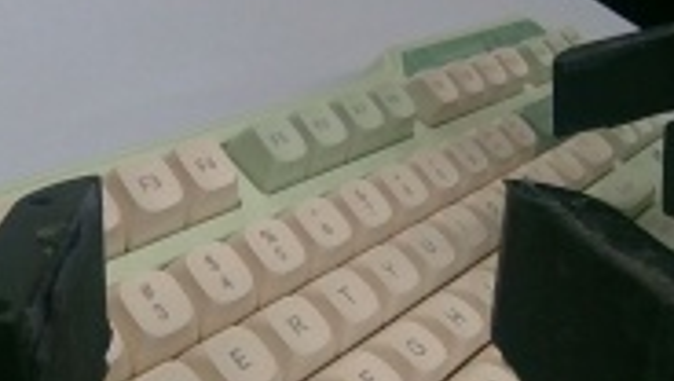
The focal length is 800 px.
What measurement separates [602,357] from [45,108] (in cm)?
20.9

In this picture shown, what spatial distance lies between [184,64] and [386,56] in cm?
7.5

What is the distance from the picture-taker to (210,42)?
1.051 ft

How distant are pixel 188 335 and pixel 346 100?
10.6 centimetres

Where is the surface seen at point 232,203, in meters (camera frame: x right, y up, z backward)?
(-0.027, -0.003, -0.199)

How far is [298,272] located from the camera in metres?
0.187

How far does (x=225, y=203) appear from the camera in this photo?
19.6 cm

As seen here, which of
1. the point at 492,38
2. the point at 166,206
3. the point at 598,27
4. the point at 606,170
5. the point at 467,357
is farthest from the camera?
the point at 598,27

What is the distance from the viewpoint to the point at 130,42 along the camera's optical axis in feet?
0.969

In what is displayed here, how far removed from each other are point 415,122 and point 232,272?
11.0 centimetres

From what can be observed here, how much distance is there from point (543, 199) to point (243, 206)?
118 mm

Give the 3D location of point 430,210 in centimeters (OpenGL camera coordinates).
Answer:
(2.6, -0.6, -23.7)

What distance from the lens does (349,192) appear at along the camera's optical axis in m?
0.215

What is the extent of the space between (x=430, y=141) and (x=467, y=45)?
84 mm

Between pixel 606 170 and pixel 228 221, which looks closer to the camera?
pixel 228 221

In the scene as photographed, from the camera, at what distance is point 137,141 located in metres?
0.253

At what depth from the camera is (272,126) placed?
0.712 ft

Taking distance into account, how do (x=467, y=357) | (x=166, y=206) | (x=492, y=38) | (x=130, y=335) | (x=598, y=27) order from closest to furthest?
(x=130, y=335) → (x=166, y=206) → (x=467, y=357) → (x=492, y=38) → (x=598, y=27)

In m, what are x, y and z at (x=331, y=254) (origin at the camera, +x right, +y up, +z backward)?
(-0.002, -0.016, -0.198)

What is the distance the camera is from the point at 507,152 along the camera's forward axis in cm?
27.3

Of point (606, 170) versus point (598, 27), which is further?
point (598, 27)

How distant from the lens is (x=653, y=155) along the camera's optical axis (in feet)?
1.123

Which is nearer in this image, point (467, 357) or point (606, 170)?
point (467, 357)
